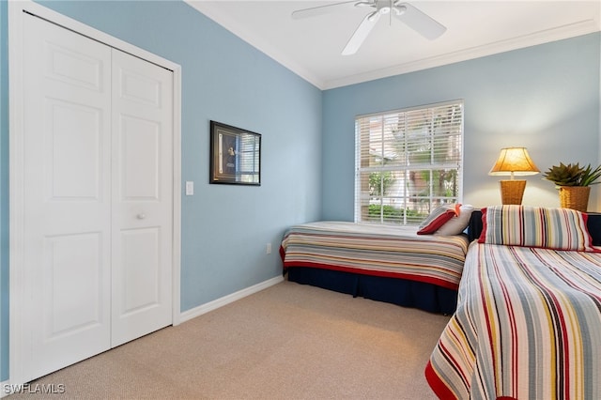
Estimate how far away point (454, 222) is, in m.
2.676
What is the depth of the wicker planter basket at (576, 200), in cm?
242.2
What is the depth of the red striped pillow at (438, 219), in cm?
273.0
